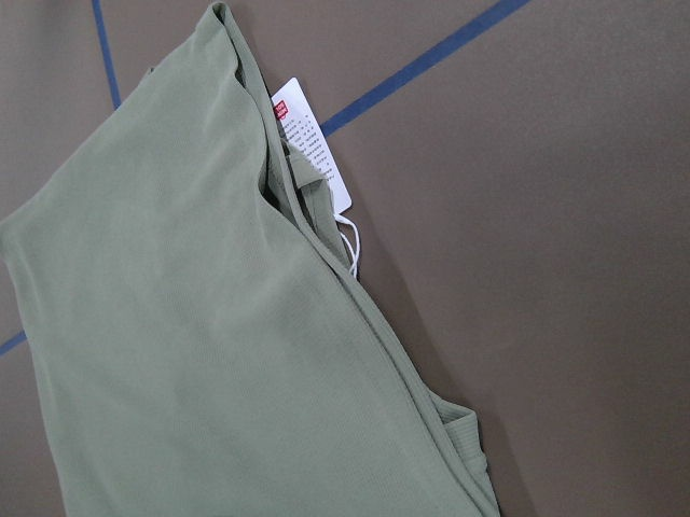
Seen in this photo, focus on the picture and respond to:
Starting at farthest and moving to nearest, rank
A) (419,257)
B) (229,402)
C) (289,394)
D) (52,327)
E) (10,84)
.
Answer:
1. (10,84)
2. (52,327)
3. (229,402)
4. (289,394)
5. (419,257)

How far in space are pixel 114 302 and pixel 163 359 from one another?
7.7cm

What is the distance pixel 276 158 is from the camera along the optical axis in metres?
0.315

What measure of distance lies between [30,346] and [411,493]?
0.394 m

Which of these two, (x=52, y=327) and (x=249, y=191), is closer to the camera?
(x=249, y=191)

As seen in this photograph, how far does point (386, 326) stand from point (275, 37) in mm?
213

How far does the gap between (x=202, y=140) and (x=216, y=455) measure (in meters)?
0.222

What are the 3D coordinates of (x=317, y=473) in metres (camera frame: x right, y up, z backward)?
(-0.017, -0.126, -0.290)

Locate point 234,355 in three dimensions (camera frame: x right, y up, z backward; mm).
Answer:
(-74, -66, -331)

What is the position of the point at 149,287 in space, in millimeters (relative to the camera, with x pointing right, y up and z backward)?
(-152, -23, -385)

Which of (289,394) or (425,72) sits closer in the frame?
(425,72)

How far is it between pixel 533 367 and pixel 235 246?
8.01 inches

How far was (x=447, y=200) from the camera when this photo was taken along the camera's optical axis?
0.871 ft

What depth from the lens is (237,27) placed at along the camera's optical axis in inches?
14.25

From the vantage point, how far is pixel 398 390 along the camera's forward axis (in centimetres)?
26.4

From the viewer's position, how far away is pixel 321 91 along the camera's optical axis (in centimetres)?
31.6

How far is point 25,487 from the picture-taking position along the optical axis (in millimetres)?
455

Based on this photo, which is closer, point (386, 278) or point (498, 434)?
point (498, 434)

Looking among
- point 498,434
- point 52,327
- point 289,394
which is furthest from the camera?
point 52,327

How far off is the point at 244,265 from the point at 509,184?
178 millimetres

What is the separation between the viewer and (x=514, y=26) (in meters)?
0.255

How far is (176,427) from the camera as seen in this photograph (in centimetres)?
35.4

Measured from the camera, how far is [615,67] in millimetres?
229
